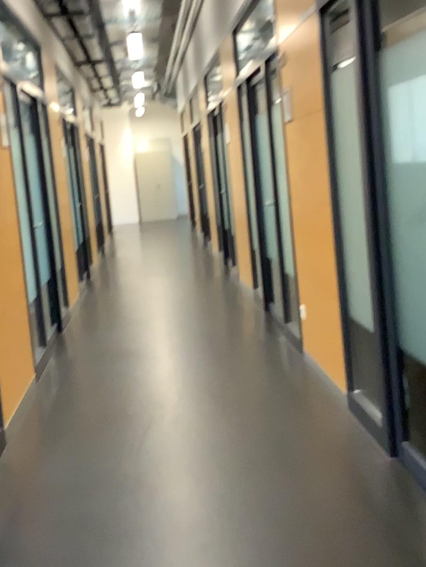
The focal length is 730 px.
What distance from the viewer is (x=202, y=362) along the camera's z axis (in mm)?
4963

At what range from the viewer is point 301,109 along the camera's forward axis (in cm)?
418

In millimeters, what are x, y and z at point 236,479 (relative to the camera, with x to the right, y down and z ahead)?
(98, 822, 3155)

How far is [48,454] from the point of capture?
3.58 meters

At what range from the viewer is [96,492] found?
3117mm

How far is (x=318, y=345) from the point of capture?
444cm

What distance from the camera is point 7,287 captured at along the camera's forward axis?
13.3ft

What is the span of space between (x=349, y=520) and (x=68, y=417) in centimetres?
189

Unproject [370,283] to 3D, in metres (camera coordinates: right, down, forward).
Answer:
(0.70, 0.00, 3.29)

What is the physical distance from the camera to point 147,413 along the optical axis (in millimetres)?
4041

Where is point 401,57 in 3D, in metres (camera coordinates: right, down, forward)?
(0.69, -0.83, 2.65)

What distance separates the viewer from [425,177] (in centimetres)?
264

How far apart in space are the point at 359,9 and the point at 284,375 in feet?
7.66

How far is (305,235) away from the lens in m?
4.41
